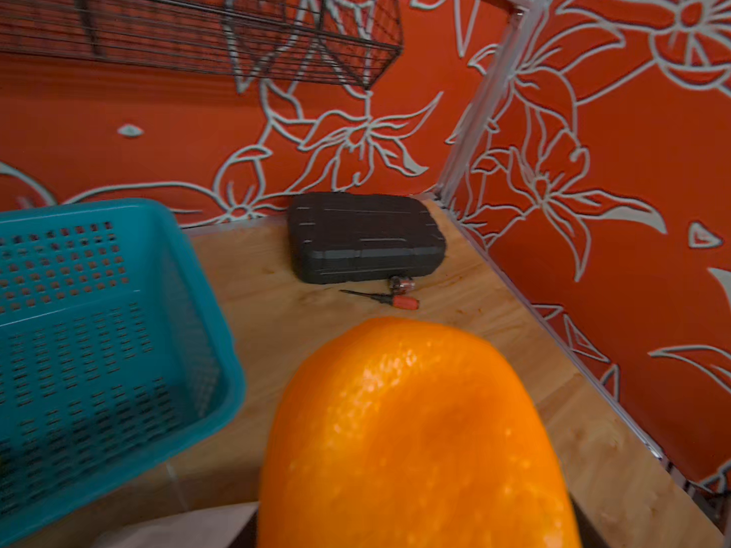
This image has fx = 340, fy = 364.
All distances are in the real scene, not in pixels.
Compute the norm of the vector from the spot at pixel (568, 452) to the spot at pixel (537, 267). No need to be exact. 0.33 m
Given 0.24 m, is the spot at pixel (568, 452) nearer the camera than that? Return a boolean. false
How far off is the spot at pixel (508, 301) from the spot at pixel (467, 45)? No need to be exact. 0.44 m
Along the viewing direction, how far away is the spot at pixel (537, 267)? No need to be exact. 0.65 m
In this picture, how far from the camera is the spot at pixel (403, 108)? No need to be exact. 0.59 m
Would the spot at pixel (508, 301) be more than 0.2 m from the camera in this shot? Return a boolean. true
